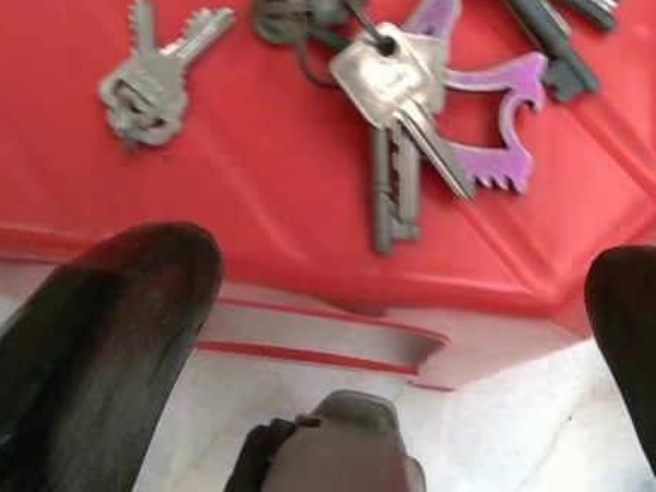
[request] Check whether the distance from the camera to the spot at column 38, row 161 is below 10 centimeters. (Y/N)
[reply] N
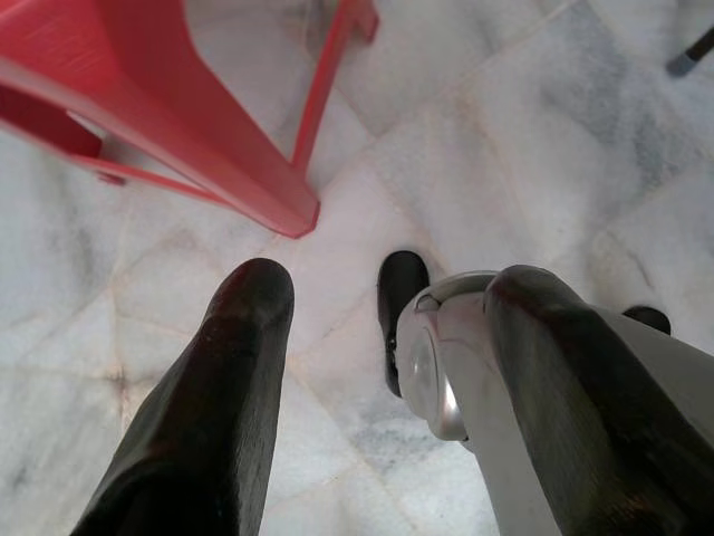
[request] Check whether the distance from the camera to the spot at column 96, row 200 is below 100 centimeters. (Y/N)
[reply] Y
